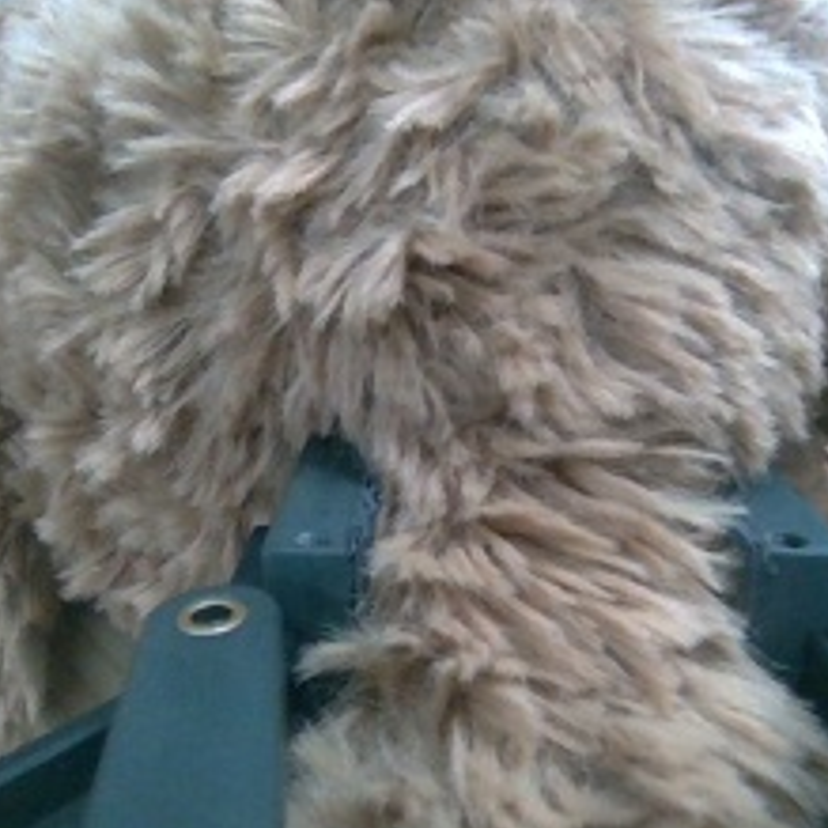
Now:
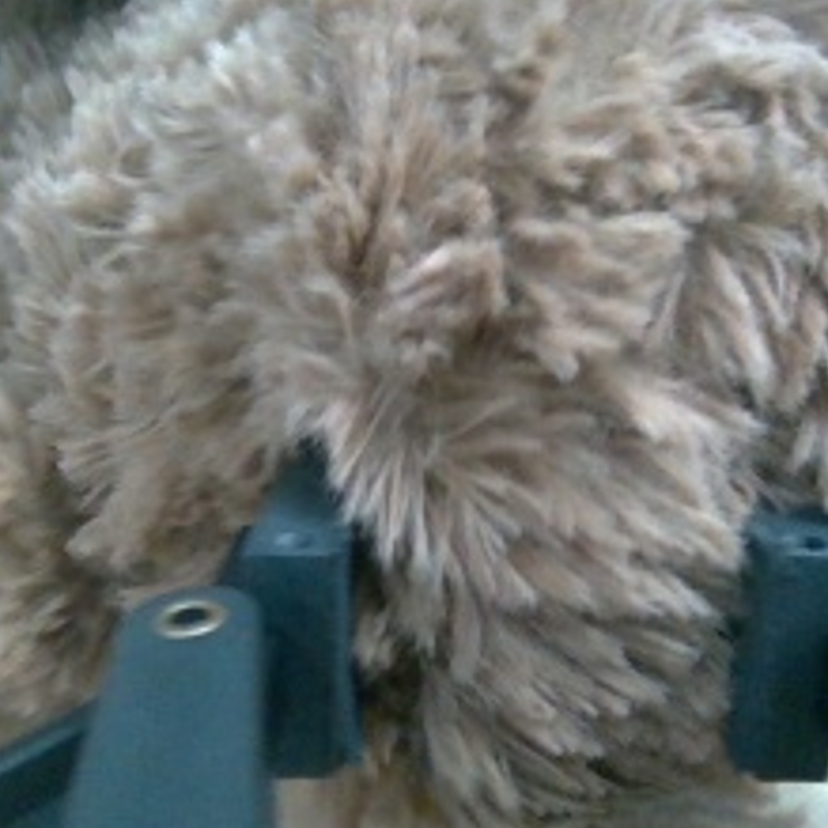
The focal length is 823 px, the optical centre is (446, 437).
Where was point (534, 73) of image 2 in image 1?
out of view
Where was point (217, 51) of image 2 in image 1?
out of view
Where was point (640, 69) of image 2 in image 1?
out of view
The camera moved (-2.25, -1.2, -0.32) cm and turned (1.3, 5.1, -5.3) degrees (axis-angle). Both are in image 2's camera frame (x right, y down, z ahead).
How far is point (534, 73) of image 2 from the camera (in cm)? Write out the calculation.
Match in image 1: out of view, so can't triangulate
Depth by eye ≈ 7.5 cm
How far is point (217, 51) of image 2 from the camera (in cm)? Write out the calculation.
Match in image 1: out of view, so can't triangulate
Depth by eye ≈ 8.3 cm
